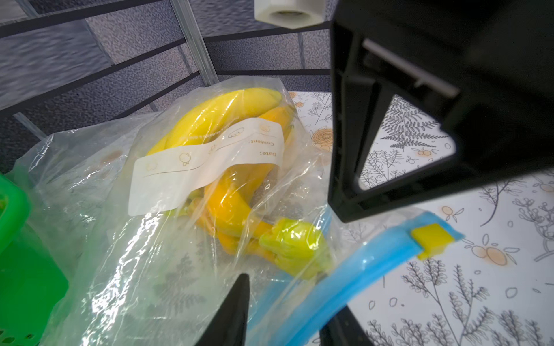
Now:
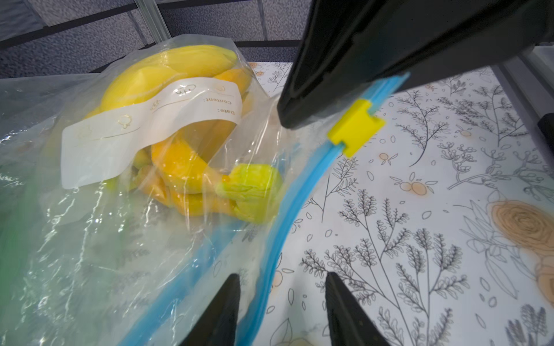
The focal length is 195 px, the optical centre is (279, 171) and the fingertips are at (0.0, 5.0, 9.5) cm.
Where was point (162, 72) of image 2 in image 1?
[218, 116]
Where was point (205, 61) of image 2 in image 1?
[254, 103]
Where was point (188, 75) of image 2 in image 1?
[239, 118]
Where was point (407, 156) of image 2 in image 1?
[475, 212]
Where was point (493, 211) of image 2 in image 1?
out of view
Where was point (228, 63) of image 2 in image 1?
[273, 103]
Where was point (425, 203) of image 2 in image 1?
[507, 276]
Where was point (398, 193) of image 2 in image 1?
[471, 260]
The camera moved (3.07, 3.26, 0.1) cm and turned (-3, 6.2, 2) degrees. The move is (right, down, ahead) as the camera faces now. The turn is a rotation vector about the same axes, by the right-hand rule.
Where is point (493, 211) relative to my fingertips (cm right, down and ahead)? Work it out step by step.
In image 1: out of view, so can't triangulate
Depth: about 14.6 cm
Right of the camera = (x - centre x) * depth / focal length = (493 - 279) * 14.6 / 195 = 16.0 cm
Down from the camera = (y - centre y) * depth / focal length = (211 - 171) * 14.6 / 195 = 3.0 cm
From the fingertips = (right, down, depth) - fingertips = (16.0, 3.0, 14.6) - (0.0, 5.0, 9.5) = (16.0, -2.0, 5.1) cm
Between the fingers? no
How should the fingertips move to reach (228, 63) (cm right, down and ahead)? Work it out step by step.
In image 1: (273, 103)
Lens distortion: small, but non-square pixels can throw off triangulation
Depth: about 21.3 cm
Right of the camera: about -5.7 cm
Down from the camera: about -11.0 cm
From the fingertips = (right, down, depth) - fingertips = (-5.7, -11.0, 21.3) - (0.0, 5.0, 9.5) = (-5.7, -16.0, 11.8) cm
Between the fingers? no
